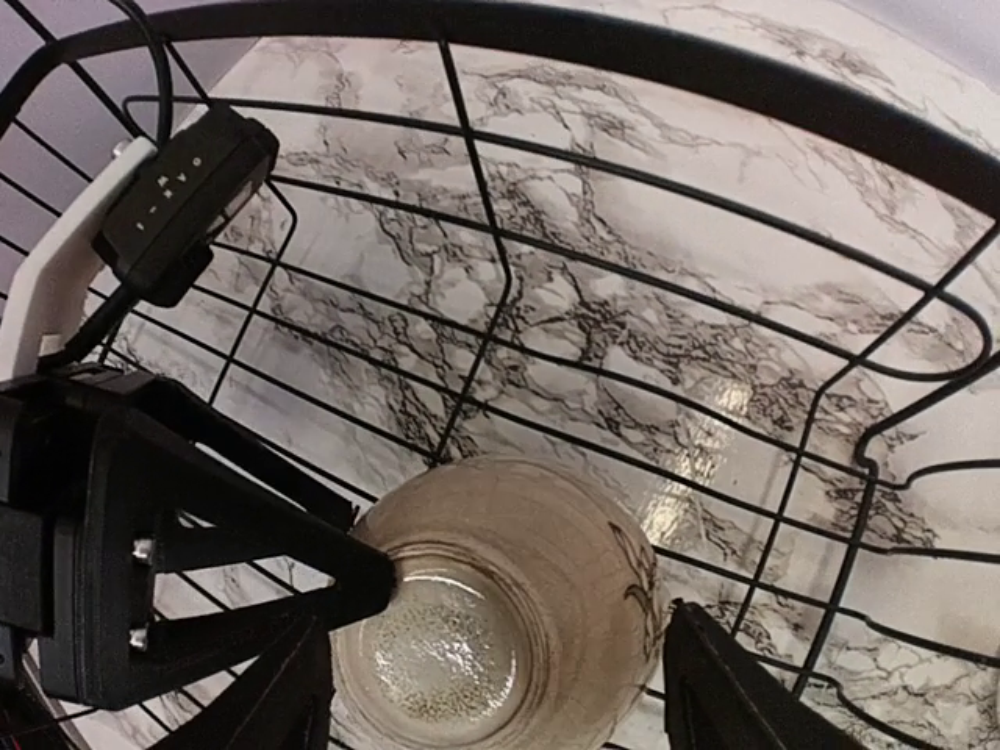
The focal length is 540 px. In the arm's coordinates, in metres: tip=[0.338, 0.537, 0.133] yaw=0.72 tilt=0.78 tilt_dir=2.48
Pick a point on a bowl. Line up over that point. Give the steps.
Bowl: pixel (516, 639)
Going straight down, the gripper lands at: (512, 623)
Error right in the image: about 0.001 m
Error up in the image: about -0.003 m
Image right, in the arm's axes = (cos(yaw), sin(yaw)) = (cos(0.72), sin(0.72)) = (0.752, 0.659)
Image up, in the arm's axes = (-sin(yaw), cos(yaw)) = (-0.659, 0.752)
Move = error right * image right + error up * image up = 0.001 * (0.752, 0.659) + (-0.003) * (-0.659, 0.752) = (0.003, -0.002) m
New position = tip + move = (0.338, 0.537) + (0.003, -0.002) = (0.341, 0.535) m
Length of the move = sqrt(0.003^2 + (-0.002)^2) = 0.004 m
Already lined up (within 0.02 m)? 0.004 < 0.02, so yes
